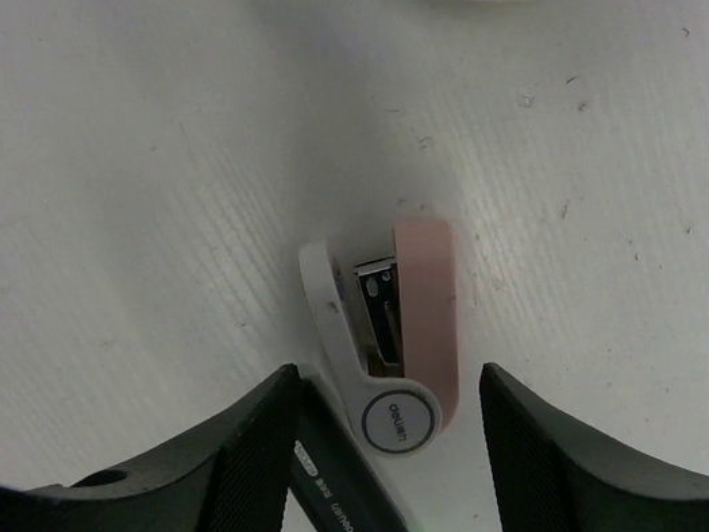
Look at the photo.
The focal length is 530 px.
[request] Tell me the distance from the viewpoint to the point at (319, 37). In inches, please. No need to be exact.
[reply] 6 in
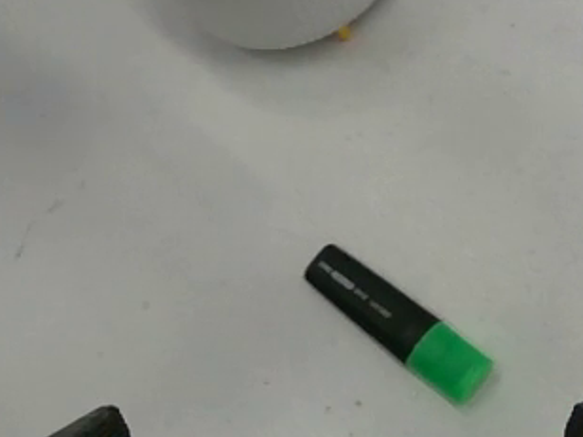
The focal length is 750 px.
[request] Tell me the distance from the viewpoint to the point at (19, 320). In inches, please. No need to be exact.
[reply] 17 in
